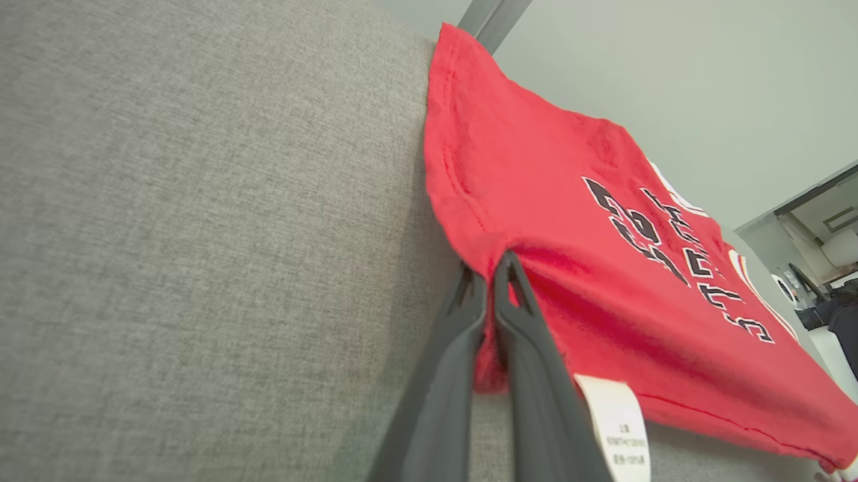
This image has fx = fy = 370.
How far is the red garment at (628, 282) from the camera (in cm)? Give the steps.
Physical size ≈ 32.0 cm
Edge pixels: (429, 78), (798, 456)
Size in the image = √((798 - 429)² + (456 - 78)²) = 528 px
Depth = focal length × physical size / size in the image = 370 × 32.0 / 528 = 22.4 cm
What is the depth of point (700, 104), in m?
0.75
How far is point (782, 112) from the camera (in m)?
0.78
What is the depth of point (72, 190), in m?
0.10
